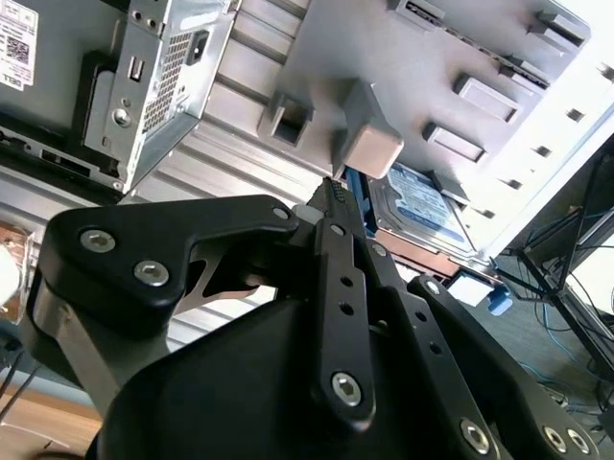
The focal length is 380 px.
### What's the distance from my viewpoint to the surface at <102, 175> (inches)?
8 in

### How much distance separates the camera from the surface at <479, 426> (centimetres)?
7 cm

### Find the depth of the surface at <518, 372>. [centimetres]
9 cm

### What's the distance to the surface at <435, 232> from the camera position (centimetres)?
26 cm

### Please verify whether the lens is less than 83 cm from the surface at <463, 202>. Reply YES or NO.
YES

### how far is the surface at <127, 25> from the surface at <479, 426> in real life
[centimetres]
20 cm

